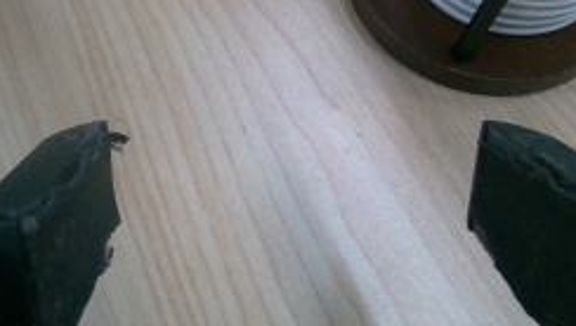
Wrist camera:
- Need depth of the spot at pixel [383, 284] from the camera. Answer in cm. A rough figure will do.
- 17 centimeters
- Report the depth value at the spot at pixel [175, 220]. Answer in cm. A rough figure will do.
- 17 centimeters
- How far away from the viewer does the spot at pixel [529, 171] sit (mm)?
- 84 millimeters
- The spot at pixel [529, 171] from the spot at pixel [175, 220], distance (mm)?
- 117 millimeters
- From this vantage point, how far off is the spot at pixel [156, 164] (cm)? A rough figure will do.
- 18 centimeters
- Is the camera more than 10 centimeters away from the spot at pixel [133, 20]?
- yes
